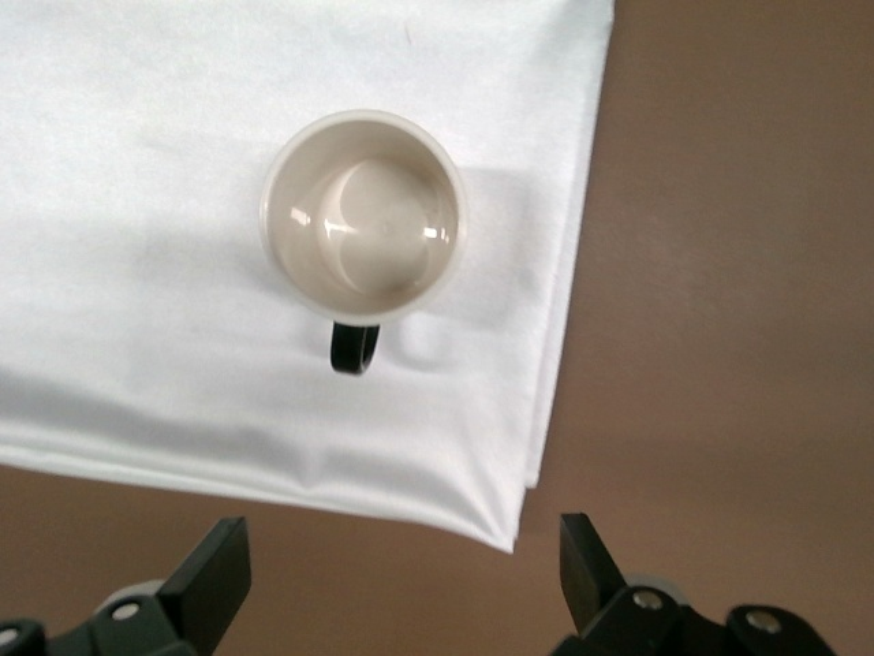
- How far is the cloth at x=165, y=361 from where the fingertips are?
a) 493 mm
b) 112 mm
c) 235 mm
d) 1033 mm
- c
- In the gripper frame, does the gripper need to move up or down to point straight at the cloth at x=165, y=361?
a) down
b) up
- b
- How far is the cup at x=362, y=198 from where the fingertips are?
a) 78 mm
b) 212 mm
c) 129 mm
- b
